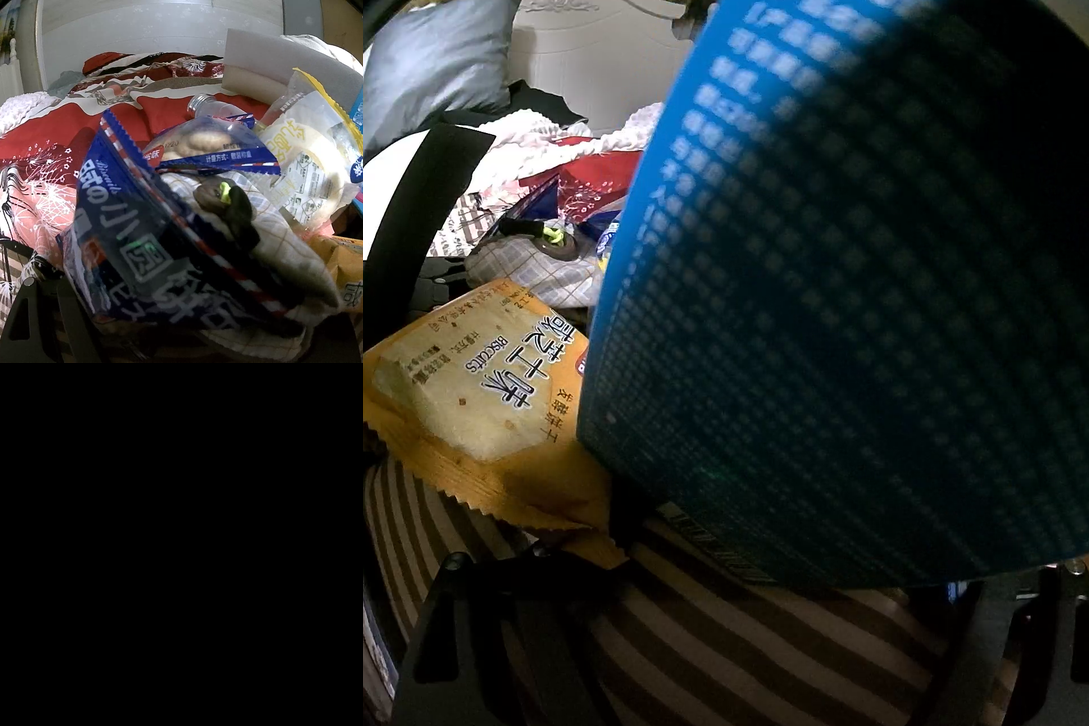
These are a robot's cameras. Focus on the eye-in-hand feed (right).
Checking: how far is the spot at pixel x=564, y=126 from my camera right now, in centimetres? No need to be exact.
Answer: approximately 61 centimetres
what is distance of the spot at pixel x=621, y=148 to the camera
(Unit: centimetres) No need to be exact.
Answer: approximately 50 centimetres
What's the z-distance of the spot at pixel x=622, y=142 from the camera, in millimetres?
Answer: approximately 495 millimetres
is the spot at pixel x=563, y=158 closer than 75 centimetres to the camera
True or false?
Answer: true
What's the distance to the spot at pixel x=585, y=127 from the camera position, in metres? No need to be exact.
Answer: approximately 0.66 metres
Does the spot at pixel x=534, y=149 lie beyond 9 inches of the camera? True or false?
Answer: true
